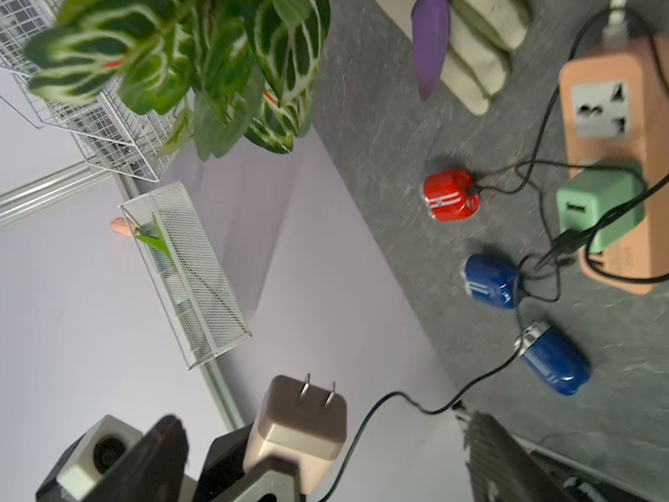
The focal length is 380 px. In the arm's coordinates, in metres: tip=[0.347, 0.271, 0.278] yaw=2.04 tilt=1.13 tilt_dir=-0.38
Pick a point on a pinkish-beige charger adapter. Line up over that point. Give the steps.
Pinkish-beige charger adapter: pixel (297, 422)
Where the gripper would land: right of the picture
Offset right in the picture ~ -0.011 m
Offset up in the picture ~ -0.088 m
Picture right, in the arm's axes = (cos(yaw), sin(yaw)) = (cos(2.04), sin(2.04)) = (-0.452, 0.892)
Picture up, in the arm's axes = (-sin(yaw), cos(yaw)) = (-0.892, -0.452)
Move = offset right * picture right + offset up * picture up = -0.011 * (-0.452, 0.892) + (-0.088) * (-0.892, -0.452) = (0.083, 0.030) m
Target = tip + move = (0.347, 0.271) + (0.083, 0.030) = (0.430, 0.301) m
Distance to move = sqrt(0.083**2 + 0.030**2) = 0.088 m
Lined up before the move (within 0.02 m)? 0.088 >= 0.02, so no
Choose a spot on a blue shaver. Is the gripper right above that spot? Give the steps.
Blue shaver: pixel (554, 360)
Where the gripper would land: right of the picture
Offset right in the picture ~ 0.071 m, after correcting for the viewing angle (in raw pixels, the point is left of the landing spot)
Offset up in the picture ~ -0.296 m
Picture right, in the arm's axes = (cos(yaw), sin(yaw)) = (cos(2.04), sin(2.04)) = (-0.452, 0.892)
Picture up, in the arm's axes = (-sin(yaw), cos(yaw)) = (-0.892, -0.452)
Move = offset right * picture right + offset up * picture up = 0.071 * (-0.452, 0.892) + (-0.296) * (-0.892, -0.452) = (0.232, 0.197) m
Target = tip + move = (0.347, 0.271) + (0.232, 0.197) = (0.579, 0.468) m
Distance to move = sqrt(0.232**2 + 0.197**2) = 0.304 m
Lined up (within 0.02 m)? 0.304 >= 0.02, so no
